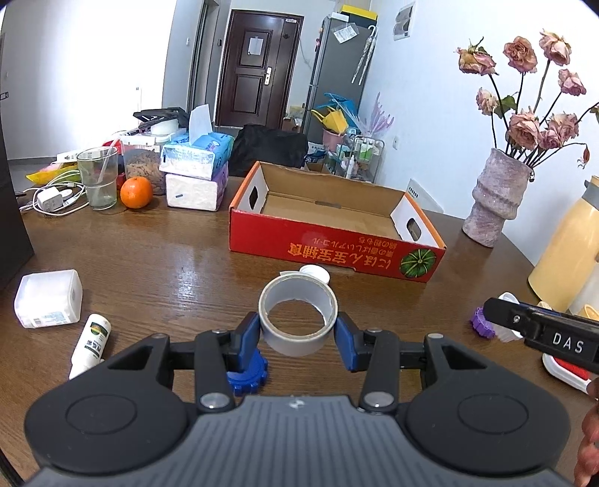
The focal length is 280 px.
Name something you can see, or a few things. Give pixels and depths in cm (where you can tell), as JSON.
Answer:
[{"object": "glass", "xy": [98, 178]}, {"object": "blue gear-shaped cap", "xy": [250, 377]}, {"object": "orange", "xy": [137, 192], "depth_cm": 43.4}, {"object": "red cardboard box", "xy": [337, 247], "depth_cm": 39.3}, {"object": "white tube", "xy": [92, 345], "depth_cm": 20.2}, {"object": "white plastic box", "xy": [49, 298]}]

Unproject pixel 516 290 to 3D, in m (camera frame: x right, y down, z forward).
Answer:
(0.472, 0.087, 0.465)

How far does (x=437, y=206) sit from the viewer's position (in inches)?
49.58

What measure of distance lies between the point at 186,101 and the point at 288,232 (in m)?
3.338

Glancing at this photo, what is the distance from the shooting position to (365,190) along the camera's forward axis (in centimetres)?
57.6

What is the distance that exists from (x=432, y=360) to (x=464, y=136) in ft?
4.384

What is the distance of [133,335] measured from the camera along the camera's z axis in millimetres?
253

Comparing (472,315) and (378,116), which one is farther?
(378,116)

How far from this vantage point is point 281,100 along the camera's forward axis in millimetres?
4150

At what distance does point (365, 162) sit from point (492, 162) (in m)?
1.481

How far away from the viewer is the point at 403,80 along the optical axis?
1.689 m

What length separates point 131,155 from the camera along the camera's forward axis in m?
0.456

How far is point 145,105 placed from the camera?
2139mm

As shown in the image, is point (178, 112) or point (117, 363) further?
point (178, 112)

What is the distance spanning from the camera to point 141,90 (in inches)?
80.38

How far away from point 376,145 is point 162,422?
7.020 feet

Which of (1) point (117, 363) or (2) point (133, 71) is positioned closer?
(1) point (117, 363)

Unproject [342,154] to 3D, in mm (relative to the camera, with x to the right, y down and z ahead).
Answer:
(372, -799, 2245)
